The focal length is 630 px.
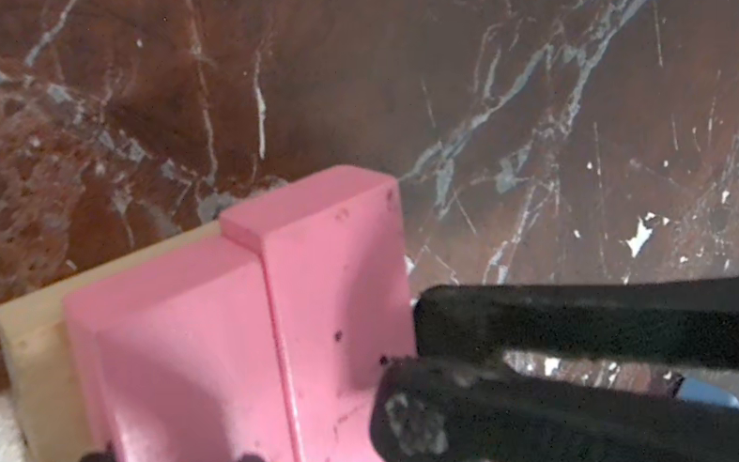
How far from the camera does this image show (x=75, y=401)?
9.5cm

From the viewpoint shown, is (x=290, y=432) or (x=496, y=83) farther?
(x=496, y=83)

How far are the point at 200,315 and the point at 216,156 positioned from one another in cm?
3.9

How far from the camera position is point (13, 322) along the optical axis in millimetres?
92

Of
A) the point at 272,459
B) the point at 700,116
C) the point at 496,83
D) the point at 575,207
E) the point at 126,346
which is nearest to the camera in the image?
the point at 126,346

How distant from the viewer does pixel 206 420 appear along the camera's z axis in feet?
0.32

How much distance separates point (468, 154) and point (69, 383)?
111mm

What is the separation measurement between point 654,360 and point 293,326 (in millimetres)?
57

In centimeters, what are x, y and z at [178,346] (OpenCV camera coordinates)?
(-2.8, 1.6, 9.1)

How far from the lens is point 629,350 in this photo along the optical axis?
121 millimetres

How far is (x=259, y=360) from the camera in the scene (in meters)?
0.10

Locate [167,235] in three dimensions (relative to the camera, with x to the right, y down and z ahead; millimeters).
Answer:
(-39, 1, 118)

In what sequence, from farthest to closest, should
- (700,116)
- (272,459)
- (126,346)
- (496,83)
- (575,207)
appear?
(700,116), (575,207), (496,83), (272,459), (126,346)

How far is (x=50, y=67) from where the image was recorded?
0.310 ft

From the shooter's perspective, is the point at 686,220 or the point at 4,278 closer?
the point at 4,278

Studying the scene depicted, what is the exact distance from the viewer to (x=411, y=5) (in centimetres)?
14.8

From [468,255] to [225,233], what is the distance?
0.09 meters

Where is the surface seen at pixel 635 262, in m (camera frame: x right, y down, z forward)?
(0.078, 0.007, 0.235)

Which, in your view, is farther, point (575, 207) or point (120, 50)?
point (575, 207)

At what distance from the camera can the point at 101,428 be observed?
9.1cm

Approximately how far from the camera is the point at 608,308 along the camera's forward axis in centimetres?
11.9

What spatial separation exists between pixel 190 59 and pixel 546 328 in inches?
2.96
